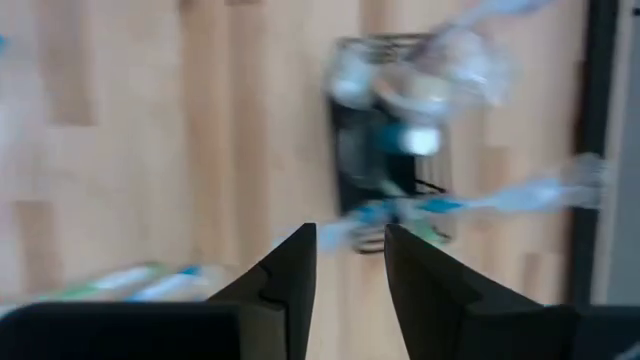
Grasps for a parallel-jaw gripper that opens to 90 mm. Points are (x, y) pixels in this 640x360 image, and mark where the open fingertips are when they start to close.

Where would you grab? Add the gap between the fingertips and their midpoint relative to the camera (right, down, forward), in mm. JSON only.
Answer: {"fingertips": [[380, 183], [387, 233]], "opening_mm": 43, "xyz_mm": [54, 23, 273]}

